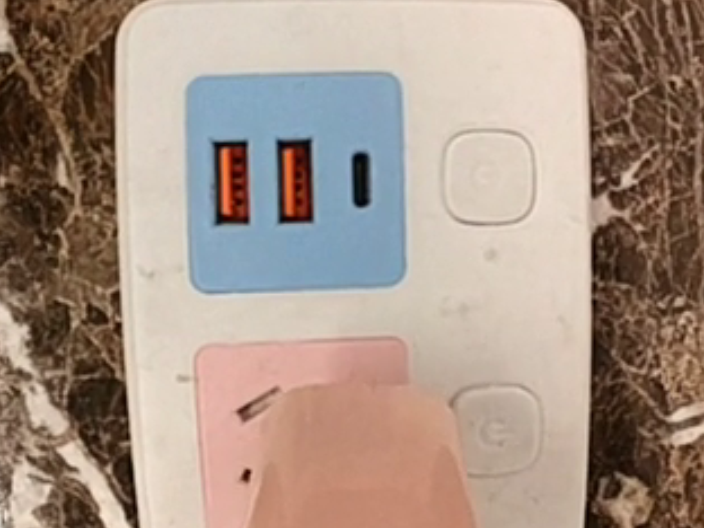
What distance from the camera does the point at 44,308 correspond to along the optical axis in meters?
0.146

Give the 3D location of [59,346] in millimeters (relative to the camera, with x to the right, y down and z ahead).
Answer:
(-58, 17, 147)

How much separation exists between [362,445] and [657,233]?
0.096 meters

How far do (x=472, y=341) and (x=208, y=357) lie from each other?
42 millimetres

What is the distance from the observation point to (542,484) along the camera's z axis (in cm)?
12.7

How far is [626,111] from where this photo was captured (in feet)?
0.509

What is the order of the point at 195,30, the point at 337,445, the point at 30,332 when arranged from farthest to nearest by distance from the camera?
the point at 30,332 → the point at 195,30 → the point at 337,445

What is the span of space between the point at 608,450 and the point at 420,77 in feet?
0.306

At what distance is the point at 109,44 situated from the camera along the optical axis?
0.471 feet

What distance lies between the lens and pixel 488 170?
0.400 feet

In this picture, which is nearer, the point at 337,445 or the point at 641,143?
the point at 337,445

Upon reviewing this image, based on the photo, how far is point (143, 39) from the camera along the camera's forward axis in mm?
115

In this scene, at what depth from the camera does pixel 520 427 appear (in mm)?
126

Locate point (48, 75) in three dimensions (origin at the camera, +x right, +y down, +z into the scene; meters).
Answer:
(-0.060, -0.037, 0.143)

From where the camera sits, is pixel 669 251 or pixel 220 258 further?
pixel 669 251

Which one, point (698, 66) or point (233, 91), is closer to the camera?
point (233, 91)

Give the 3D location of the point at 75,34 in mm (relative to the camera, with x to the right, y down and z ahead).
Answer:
(-55, -45, 143)

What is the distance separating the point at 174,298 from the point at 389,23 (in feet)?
0.180

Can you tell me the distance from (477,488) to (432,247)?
42 mm

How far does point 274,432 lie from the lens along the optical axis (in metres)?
0.098

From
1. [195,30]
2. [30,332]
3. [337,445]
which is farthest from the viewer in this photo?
[30,332]

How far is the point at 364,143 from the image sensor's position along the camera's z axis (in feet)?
0.392
